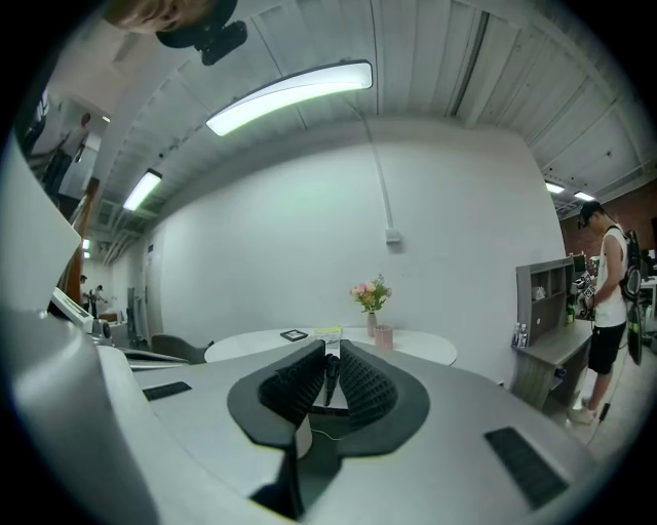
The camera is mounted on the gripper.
1. Where along the depth axis is the spot at (329,192), counting from the camera? Round it.
117 centimetres.
2. Depth of the marker near (330,371) from the viewer? Round it.
10 centimetres.
3. Find the distance between the spot at (241,210) and the marker near (330,371). Round it.
165 centimetres.
4. Which has the larger depth value, the spot at (241,210) or the spot at (375,185)?
The spot at (241,210).
5. When you look at this picture and think about how far things are from the camera, which would you say is nearer, the spot at (357,360) or the spot at (366,240)?
The spot at (357,360).
6. Estimate the true distance between the spot at (329,192) and the spot at (366,240). Round it.
50 centimetres.
